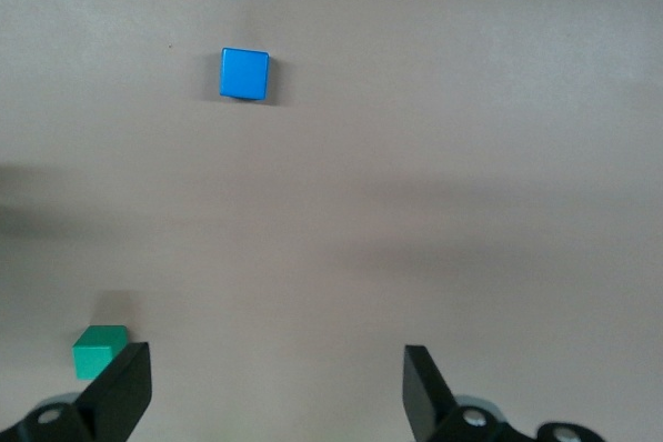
The blue block at (x=244, y=67) sits 35.9 cm from the gripper's fingertips.
